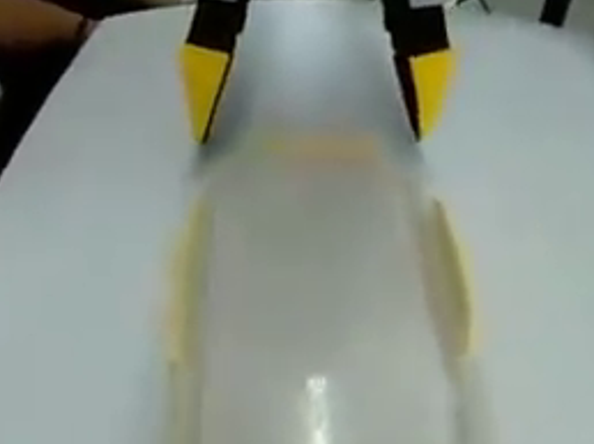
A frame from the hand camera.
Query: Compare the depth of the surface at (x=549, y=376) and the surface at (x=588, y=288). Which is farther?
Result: the surface at (x=588, y=288)
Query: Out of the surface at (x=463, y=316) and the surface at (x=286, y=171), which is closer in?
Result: the surface at (x=463, y=316)
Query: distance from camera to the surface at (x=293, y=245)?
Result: 8 inches
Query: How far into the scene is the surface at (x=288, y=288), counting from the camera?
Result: 8 inches
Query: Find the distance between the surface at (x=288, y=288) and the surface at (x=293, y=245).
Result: 1 inch
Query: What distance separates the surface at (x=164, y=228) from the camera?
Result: 9 inches
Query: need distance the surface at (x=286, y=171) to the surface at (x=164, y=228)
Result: 3 inches
